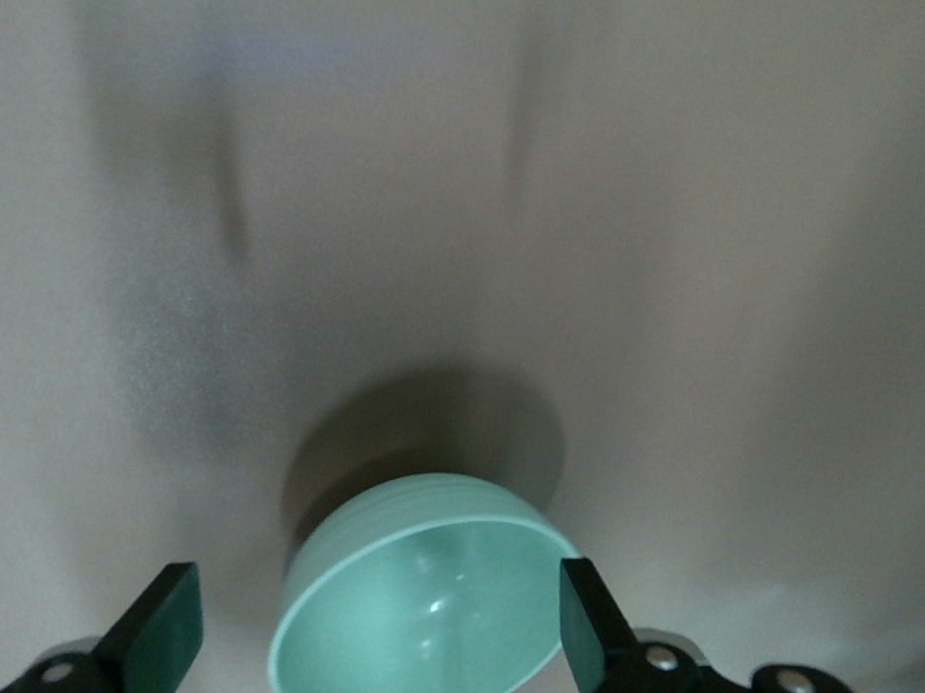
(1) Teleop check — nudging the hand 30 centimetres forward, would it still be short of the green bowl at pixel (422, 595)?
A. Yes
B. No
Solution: B
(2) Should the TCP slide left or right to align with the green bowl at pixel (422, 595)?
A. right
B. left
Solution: A
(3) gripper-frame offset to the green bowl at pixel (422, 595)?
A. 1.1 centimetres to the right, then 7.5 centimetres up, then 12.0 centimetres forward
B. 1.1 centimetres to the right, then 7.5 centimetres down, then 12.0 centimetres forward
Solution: B
